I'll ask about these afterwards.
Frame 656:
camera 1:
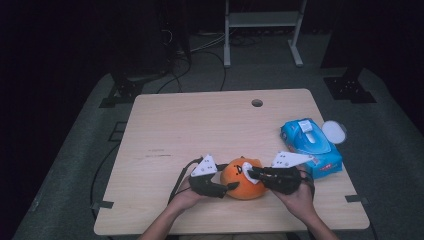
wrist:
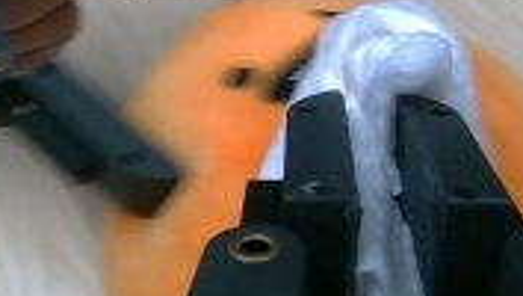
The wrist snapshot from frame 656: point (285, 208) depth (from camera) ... 7.4 cm.
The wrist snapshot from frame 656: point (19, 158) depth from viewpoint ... 26.7 cm.
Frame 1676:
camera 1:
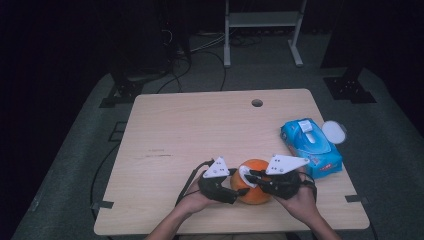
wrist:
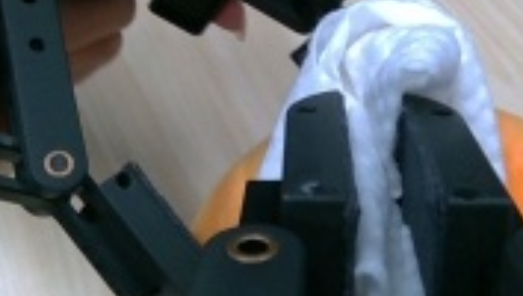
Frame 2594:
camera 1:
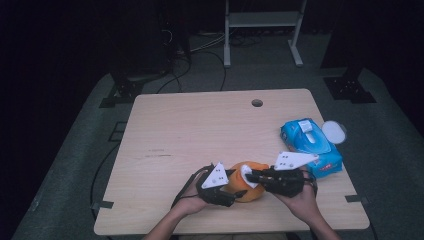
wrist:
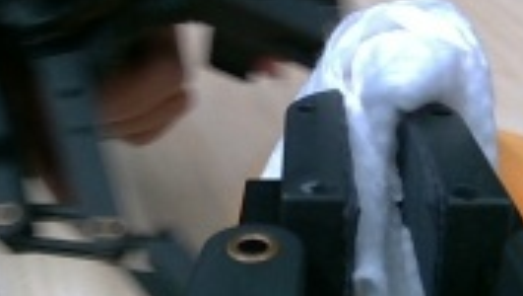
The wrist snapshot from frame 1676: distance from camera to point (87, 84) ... 29.0 cm.
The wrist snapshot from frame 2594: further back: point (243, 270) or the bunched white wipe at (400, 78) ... The bunched white wipe at (400, 78).
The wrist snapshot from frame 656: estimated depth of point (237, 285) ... 6.3 cm.
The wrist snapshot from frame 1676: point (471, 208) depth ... 7.1 cm.
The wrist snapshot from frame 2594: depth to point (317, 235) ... 7.4 cm.
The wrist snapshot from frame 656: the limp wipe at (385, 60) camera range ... 9.3 cm.
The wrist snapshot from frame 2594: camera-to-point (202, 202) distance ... 28.8 cm.
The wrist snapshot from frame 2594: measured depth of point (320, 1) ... 17.3 cm.
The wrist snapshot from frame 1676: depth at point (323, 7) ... 16.0 cm.
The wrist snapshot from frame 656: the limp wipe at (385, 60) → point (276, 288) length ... 4.4 cm.
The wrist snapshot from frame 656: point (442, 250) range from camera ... 7.3 cm.
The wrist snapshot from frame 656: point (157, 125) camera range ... 13.2 cm.
